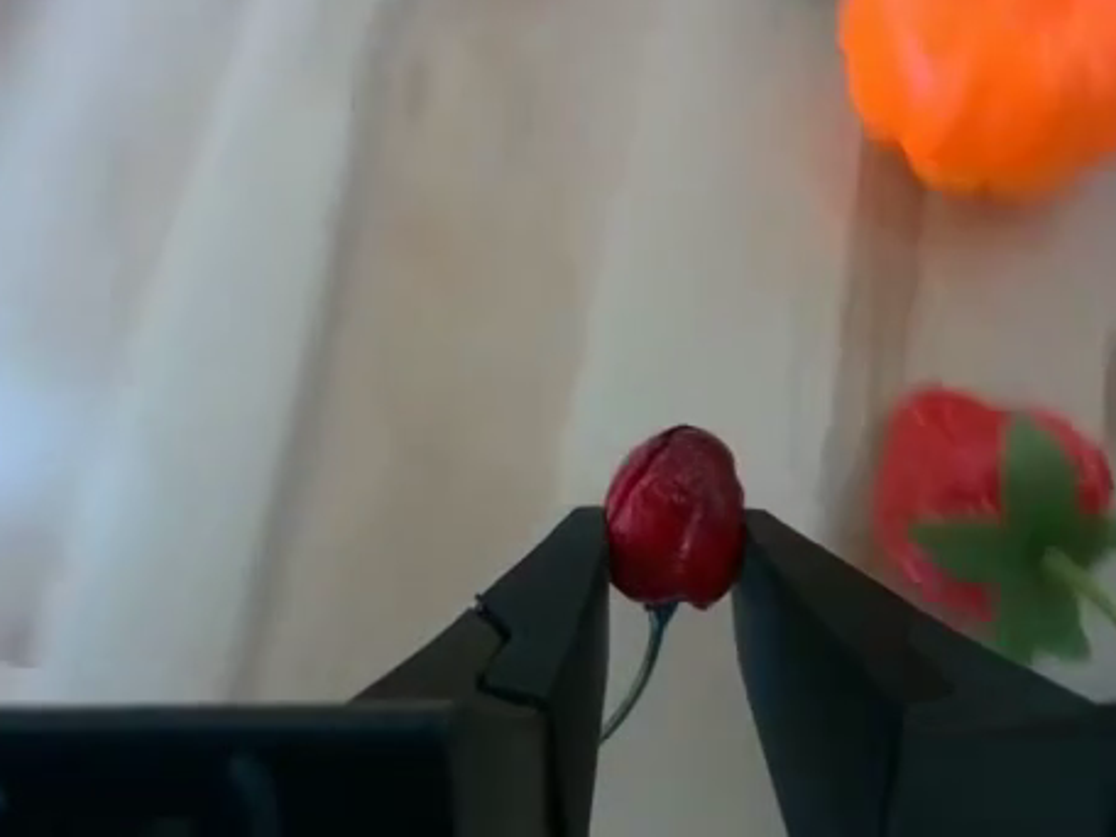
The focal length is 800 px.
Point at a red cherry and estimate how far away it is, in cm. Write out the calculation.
Pixel: (674, 495)
Edges: (674, 429), (674, 603)
Size in the image = 603 - 429 = 174 px
Real size ≈ 2.1 cm
Distance = focal length × real size / size in the image = 800 × 2.1 / 174 = 9.7 cm
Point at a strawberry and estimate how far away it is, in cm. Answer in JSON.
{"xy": [999, 527], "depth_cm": 10.2}
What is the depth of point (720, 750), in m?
0.124
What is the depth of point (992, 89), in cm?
11.4
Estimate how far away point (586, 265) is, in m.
0.148
